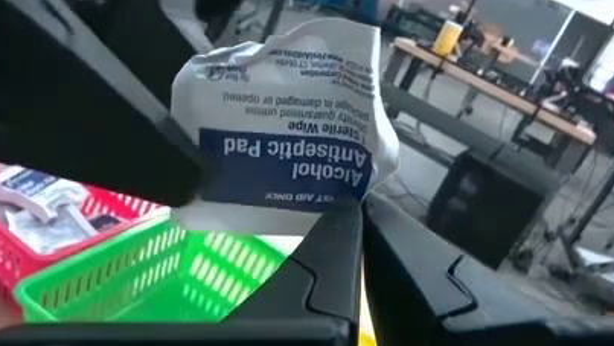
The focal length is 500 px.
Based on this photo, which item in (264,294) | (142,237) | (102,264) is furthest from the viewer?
(142,237)

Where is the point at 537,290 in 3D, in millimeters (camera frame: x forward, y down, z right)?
(2676, 630, 1243)

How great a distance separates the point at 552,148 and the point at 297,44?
3.32 meters

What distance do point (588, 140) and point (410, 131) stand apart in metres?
1.12

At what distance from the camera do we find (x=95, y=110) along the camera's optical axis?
0.322 feet

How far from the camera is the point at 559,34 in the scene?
386.8 centimetres

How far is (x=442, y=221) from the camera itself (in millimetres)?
2759

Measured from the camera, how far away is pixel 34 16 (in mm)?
94

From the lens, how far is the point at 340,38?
0.296 feet

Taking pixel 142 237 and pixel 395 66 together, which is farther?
pixel 395 66

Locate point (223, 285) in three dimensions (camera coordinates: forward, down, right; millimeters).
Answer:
(361, 79, -59)

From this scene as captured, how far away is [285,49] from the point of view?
92 millimetres

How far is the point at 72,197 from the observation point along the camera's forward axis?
0.35 metres

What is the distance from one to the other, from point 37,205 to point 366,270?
0.30 m

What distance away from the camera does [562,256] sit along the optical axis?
3122mm

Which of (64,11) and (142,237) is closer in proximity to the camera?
(64,11)

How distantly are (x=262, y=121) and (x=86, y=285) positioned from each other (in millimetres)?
224

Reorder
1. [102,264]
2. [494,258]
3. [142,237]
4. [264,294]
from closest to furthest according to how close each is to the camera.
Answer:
[264,294]
[102,264]
[142,237]
[494,258]

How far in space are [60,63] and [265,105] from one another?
4.1 centimetres

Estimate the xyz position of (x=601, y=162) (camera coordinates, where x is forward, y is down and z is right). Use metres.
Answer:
(3.514, -0.077, 2.139)

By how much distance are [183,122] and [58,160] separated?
1.06 inches

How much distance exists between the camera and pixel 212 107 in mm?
98

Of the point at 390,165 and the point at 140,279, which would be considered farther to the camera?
the point at 140,279
